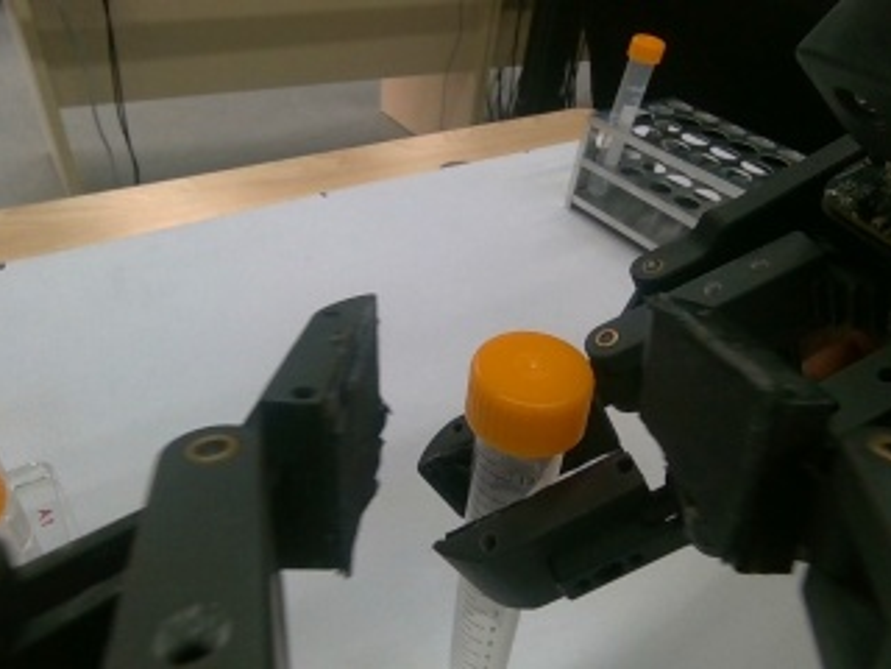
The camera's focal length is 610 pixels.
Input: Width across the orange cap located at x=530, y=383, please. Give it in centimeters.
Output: 2.0 cm.
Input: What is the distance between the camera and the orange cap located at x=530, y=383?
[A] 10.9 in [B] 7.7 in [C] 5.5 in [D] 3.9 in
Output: D
